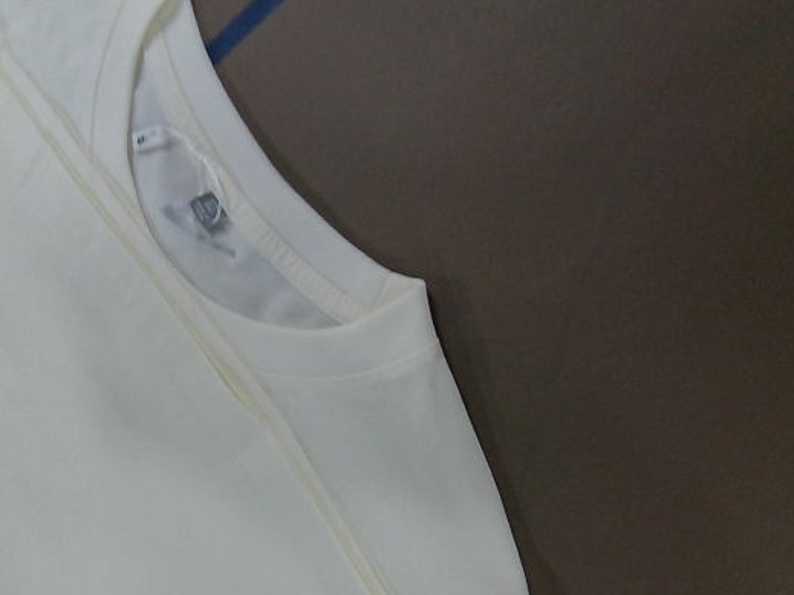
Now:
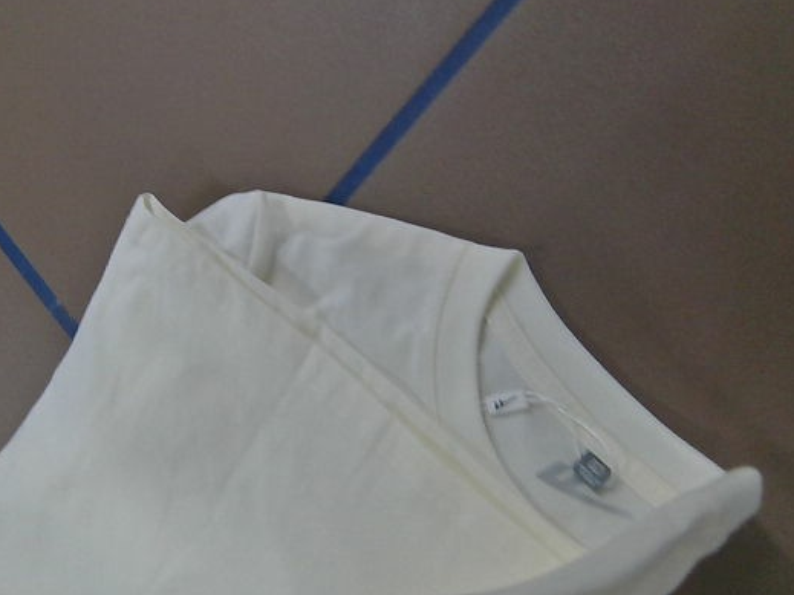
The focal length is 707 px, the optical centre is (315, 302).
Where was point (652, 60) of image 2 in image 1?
out of view
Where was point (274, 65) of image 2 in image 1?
out of view
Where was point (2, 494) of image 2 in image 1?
out of view
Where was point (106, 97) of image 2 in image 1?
out of view
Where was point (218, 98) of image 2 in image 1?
out of view
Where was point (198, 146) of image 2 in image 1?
out of view
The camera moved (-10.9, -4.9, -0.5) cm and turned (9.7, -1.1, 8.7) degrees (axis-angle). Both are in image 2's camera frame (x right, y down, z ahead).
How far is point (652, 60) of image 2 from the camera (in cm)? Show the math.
In image 1: out of view, so can't triangulate
Depth by eye ≈ 29.4 cm
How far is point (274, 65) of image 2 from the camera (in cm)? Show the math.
In image 1: out of view, so can't triangulate
Depth by eye ≈ 36.8 cm
